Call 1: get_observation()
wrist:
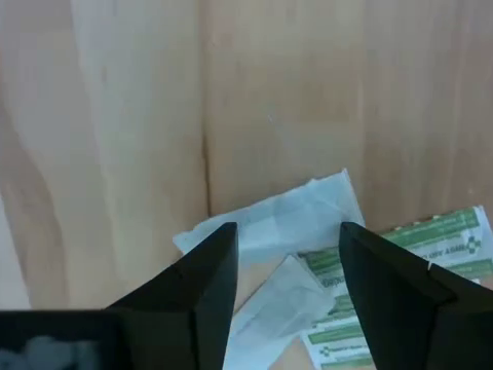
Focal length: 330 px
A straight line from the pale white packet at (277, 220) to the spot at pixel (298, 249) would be 1.2 cm long.
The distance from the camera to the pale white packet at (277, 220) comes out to 11.0 cm.
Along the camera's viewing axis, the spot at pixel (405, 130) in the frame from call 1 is 9.5 cm out.
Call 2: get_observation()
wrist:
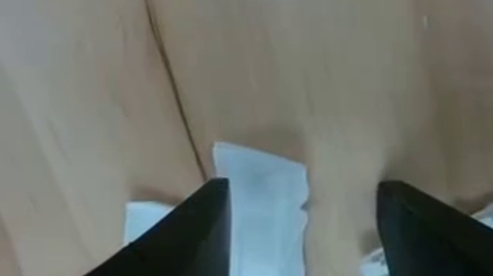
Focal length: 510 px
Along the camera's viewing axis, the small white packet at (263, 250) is 11.6 cm out.
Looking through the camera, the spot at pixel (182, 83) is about 10.4 cm away.
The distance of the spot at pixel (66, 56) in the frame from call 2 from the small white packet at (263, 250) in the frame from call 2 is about 6.0 cm.
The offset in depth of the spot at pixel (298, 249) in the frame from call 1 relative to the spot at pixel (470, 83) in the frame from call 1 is 2.3 cm.
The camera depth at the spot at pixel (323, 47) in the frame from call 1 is 9.4 cm.
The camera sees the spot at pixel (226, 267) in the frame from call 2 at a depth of 9.5 cm.
